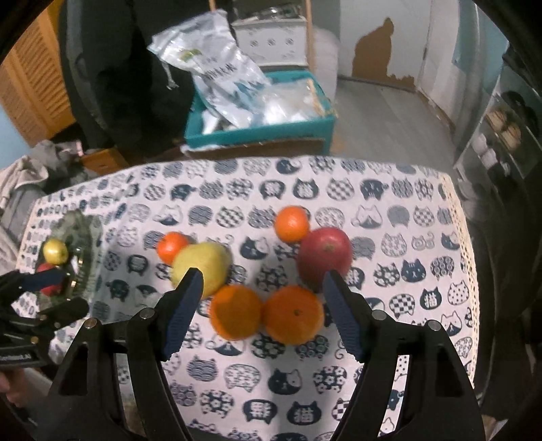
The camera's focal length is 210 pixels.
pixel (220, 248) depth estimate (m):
0.241
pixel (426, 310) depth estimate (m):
0.199
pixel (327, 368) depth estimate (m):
0.195
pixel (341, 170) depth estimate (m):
0.301
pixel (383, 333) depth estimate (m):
0.055
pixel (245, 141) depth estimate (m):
0.453
